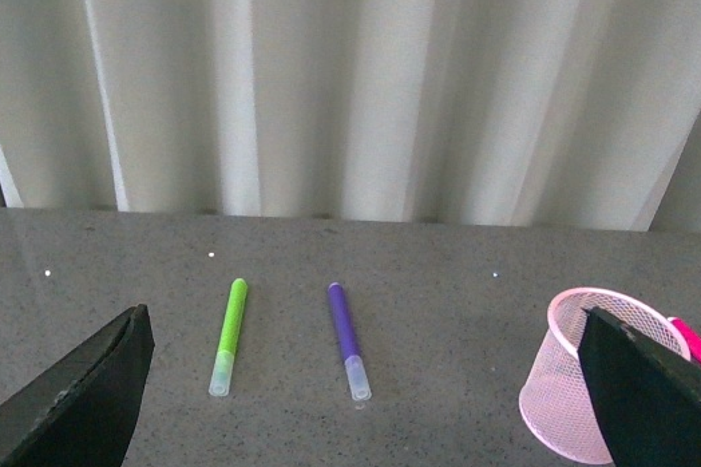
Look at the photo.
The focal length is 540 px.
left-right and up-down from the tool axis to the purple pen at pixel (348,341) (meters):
right 0.024, down 0.262
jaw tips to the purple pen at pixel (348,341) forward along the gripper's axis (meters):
0.276
